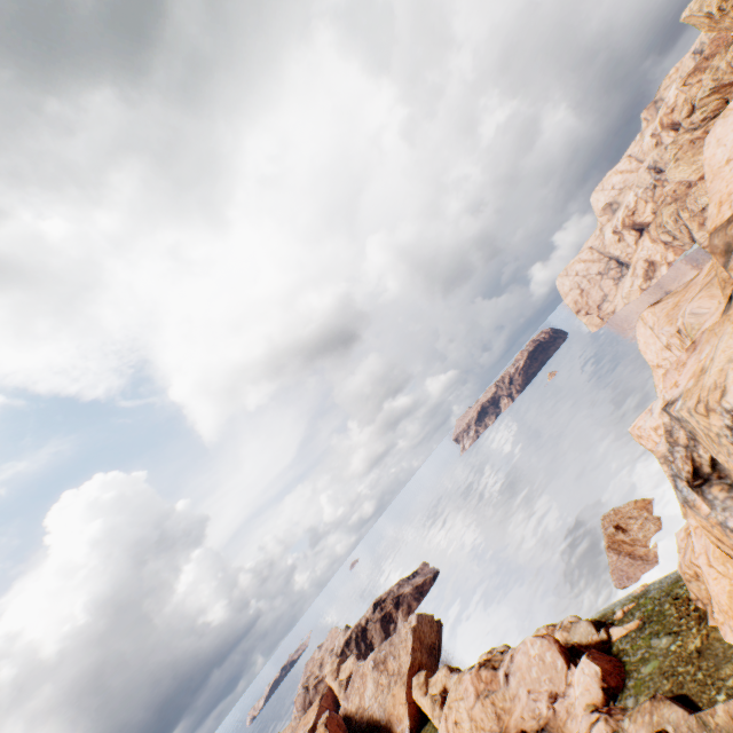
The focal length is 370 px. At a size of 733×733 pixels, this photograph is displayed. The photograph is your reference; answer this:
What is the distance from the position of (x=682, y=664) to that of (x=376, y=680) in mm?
65295

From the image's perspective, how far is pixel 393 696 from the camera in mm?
64688

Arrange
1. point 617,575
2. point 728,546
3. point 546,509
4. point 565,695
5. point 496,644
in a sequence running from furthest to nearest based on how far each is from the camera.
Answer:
point 546,509
point 496,644
point 617,575
point 565,695
point 728,546

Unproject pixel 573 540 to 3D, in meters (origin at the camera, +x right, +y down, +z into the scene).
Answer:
(34.90, 29.29, 61.88)

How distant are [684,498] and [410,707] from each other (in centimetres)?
6589

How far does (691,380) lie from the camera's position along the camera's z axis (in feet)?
52.9

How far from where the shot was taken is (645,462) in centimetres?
5997

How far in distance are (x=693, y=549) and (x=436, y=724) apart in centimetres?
4673

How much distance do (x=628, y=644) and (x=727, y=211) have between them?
131ft

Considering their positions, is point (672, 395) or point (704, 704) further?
point (704, 704)

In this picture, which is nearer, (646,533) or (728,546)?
(728,546)

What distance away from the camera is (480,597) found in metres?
76.0

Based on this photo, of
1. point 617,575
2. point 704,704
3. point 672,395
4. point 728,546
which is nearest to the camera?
point 672,395

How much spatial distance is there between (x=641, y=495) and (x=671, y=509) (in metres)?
7.35

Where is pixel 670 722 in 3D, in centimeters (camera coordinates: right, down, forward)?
(2004, 2344, 2416)

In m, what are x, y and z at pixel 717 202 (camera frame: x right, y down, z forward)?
(29.36, -13.75, 30.66)

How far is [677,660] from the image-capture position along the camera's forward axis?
95.0ft

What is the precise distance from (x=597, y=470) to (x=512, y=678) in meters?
47.0

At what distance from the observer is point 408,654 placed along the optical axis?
6975 cm

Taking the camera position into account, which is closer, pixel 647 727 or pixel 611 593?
pixel 647 727

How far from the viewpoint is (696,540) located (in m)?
28.8

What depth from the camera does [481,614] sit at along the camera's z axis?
231 feet

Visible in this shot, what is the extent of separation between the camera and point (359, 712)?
7425cm
